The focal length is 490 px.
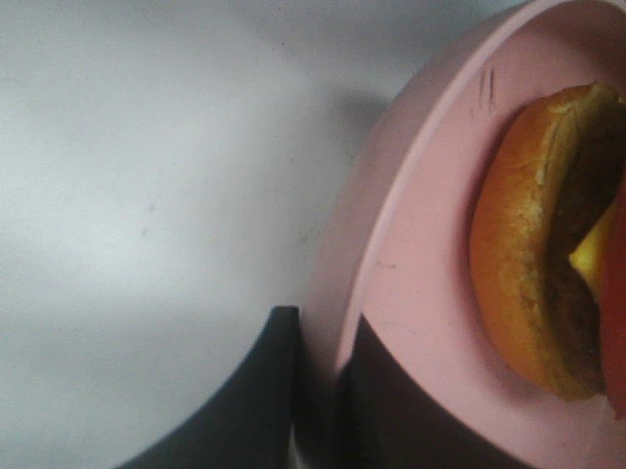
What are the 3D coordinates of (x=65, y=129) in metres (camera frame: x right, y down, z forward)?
(-0.085, -0.029, 0.168)

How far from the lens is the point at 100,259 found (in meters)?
0.183

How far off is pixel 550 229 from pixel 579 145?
2.7 centimetres

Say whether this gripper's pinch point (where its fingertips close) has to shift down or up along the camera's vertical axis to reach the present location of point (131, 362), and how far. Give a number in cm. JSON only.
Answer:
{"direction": "down", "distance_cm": 2.8}

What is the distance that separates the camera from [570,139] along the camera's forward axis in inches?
5.80

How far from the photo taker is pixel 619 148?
148 mm

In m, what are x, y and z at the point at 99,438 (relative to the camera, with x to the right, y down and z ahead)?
(-0.085, 0.089, 0.196)

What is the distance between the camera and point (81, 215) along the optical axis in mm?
176

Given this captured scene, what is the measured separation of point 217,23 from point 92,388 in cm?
15.0

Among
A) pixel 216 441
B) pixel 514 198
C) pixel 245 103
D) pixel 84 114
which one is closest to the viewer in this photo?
pixel 216 441

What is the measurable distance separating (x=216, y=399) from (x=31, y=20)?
0.465 ft

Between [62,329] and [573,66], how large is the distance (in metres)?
0.196

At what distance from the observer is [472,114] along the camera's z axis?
14.8cm

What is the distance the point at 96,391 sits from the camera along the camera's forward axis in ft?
0.629

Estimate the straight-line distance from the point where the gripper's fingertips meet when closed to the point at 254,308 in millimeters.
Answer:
113

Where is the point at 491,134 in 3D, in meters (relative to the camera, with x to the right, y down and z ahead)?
(0.057, -0.026, 0.156)

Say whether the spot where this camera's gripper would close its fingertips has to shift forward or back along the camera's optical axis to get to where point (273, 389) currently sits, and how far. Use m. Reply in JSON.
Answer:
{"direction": "back", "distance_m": 0.041}

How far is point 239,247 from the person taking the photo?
21.7 cm

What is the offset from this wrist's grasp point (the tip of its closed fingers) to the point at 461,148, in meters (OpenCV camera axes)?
(0.045, -0.052, 0.029)

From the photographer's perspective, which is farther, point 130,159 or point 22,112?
point 130,159

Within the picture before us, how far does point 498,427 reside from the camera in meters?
0.168

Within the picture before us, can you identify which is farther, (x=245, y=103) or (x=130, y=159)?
(x=245, y=103)

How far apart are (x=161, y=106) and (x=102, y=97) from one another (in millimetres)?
21

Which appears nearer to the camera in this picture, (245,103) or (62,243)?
(62,243)

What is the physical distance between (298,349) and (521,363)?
0.085 metres

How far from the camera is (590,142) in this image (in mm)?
149

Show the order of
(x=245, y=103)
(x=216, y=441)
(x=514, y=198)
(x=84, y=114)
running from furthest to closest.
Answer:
1. (x=245, y=103)
2. (x=84, y=114)
3. (x=514, y=198)
4. (x=216, y=441)
